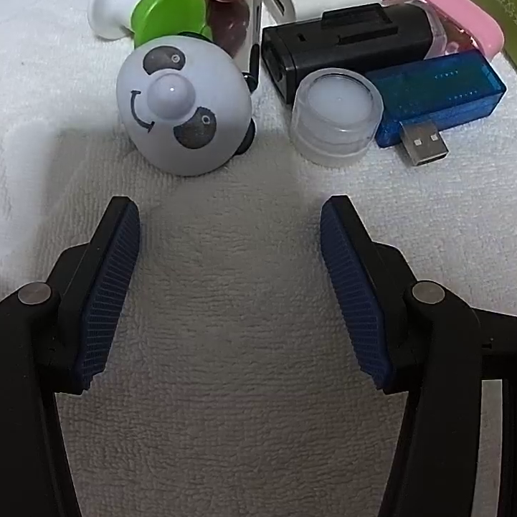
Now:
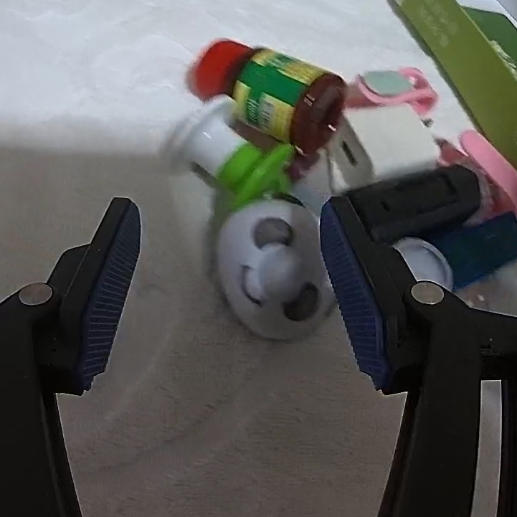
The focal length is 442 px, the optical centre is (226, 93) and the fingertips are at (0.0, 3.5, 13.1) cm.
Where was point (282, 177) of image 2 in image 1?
[203, 26]
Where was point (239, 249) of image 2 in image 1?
[130, 78]
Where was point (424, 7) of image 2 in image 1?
out of view
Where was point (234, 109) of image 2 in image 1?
out of view
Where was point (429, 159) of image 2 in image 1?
[366, 0]
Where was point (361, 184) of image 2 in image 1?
[284, 23]
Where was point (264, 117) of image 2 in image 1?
out of view
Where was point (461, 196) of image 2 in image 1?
[399, 28]
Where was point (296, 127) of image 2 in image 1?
out of view
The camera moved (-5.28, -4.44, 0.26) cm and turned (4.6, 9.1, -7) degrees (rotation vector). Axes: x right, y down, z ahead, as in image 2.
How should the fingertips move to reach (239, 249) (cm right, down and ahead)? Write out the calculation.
In image 1: (130, 78)
Lens distortion: small
Without the rotation = (130, 78) rotated by (-4.6, -9.1, 7) degrees = (54, 97)
Shift in x = 54 - 239 = -185 px
Pixels from centre = 54 - 226 = -172 px
Depth = (focal length * move right - pixels from centre * move ahead) / shift = (442 * (-5.28) - (-172) * 0.26) / (-185) = (-2333.76 - (-44.72)) / (-185) = -2289.04 / (-185) = 12.4 cm
Right of the camera: about 0.4 cm
Down from the camera: about 4.6 cm
From the fingertips = (right, down, depth) - fingertips = (0.4, 4.6, 12.4) - (0.0, 3.5, 13.1) = (0.4, 1.1, -0.7) cm
Between the fingers? yes
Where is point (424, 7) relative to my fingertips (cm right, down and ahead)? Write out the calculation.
In image 1: out of view, so can't triangulate
Depth: about 25.1 cm
Right of the camera: about 12.2 cm
Down from the camera: about -5.3 cm
From the fingertips = (right, down, depth) - fingertips = (12.2, -5.3, 25.1) - (0.0, 3.5, 13.1) = (12.2, -8.8, 12.0) cm
Between the fingers? no
